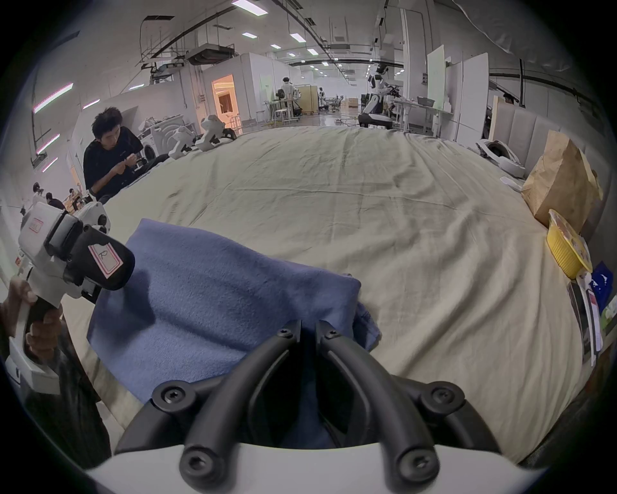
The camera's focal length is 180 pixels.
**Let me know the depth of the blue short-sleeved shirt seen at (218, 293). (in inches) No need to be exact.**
5 in from the camera.

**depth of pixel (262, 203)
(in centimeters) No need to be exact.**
It's roughly 26 cm from the lens.

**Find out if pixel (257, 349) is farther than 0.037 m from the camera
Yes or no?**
Yes.

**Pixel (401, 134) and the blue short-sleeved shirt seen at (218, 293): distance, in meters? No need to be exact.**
Just about 0.86 m.

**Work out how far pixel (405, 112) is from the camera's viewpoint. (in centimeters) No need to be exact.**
Its depth is about 272 cm.

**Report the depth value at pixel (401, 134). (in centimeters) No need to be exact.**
The camera is 63 cm from pixel (401, 134).

